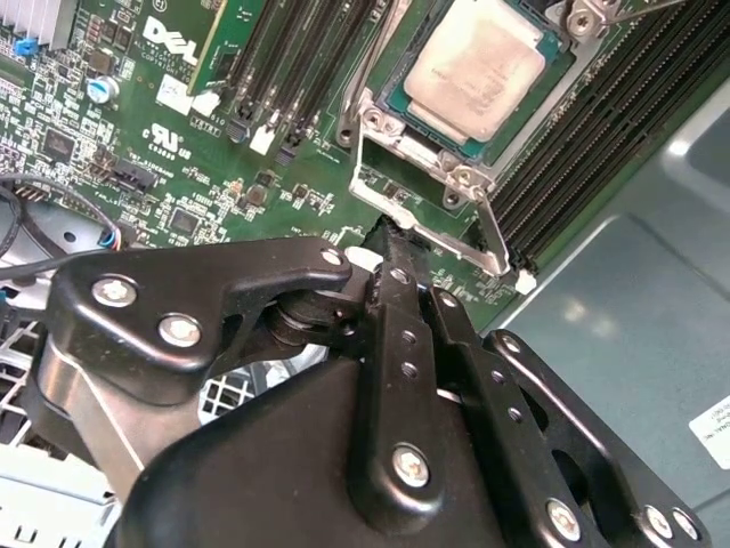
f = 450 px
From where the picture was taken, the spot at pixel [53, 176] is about 19.7 centimeters away.
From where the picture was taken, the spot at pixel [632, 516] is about 7.7 centimeters away.
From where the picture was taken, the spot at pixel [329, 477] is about 6.2 centimeters away.
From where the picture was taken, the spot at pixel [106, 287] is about 6.9 centimeters away.
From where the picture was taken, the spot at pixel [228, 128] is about 18.3 centimeters away.
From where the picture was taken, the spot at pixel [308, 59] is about 17.1 centimeters away.
